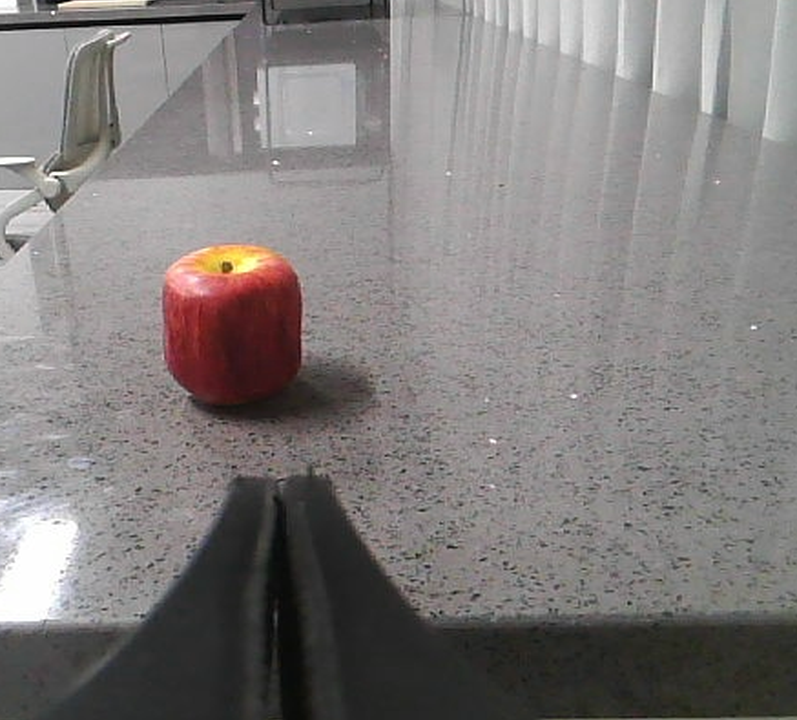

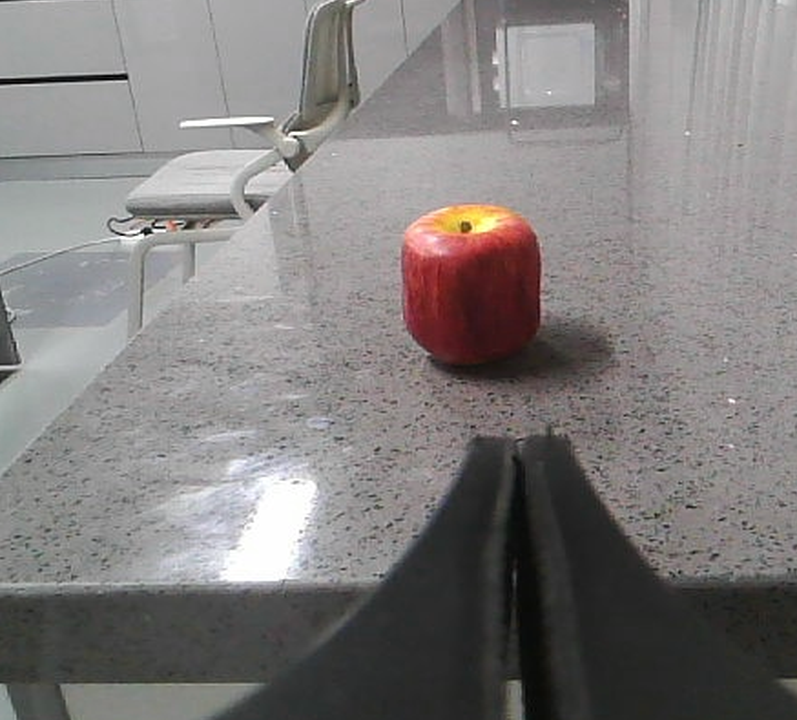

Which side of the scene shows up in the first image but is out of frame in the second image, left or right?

Right.

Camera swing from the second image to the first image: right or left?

Right.

